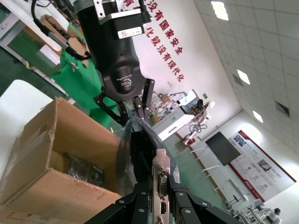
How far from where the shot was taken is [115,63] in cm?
27.7

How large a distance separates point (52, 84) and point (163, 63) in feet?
16.006

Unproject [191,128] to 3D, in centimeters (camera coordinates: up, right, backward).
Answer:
(-28.6, 76.8, -341.2)

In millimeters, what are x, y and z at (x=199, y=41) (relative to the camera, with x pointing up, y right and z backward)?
(2621, 1804, -6681)

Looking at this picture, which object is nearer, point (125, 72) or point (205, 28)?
point (125, 72)

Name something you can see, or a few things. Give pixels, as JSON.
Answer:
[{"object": "graphics card", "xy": [161, 187]}]

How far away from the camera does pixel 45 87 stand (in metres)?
2.212

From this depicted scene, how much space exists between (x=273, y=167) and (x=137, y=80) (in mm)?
7651

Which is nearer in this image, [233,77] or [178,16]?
[178,16]

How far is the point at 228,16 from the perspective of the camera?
5.245 metres

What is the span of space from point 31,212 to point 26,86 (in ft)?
1.640

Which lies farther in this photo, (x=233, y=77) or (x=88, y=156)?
(x=233, y=77)

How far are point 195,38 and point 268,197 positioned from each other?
235.67 inches

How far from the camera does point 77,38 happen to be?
65.20 inches

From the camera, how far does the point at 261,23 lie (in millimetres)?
4364

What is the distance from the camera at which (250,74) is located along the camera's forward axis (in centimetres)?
609.2

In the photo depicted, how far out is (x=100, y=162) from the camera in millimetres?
652

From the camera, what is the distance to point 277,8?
149.77 inches
